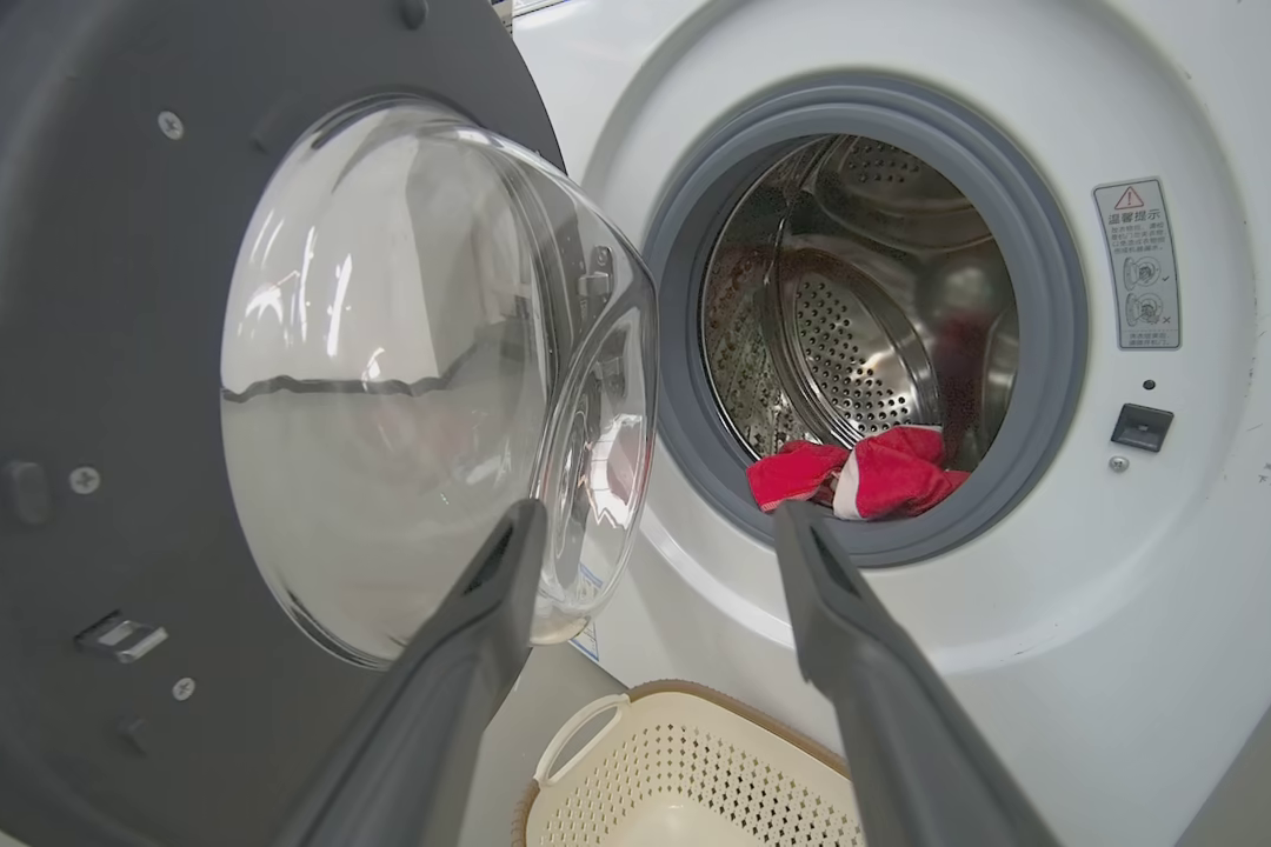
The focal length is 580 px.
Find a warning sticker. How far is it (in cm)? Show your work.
Location: (1131, 204)
Edge pixels: (1127, 183), (1155, 349)
Size in pixels = √((1155 - 1127)² + (349 - 183)²) = 168 px
True size ≈ 8.0 cm
Distance from the camera = focal length × true size / size in pixels = 580 × 8.0 / 168 = 27.6 cm
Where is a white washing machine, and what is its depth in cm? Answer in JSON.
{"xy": [1116, 580], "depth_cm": 31.1}
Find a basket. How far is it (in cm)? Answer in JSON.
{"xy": [692, 774], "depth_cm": 58.5}
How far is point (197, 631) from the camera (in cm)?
18.5
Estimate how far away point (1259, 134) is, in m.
0.212
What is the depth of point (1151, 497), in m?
0.291
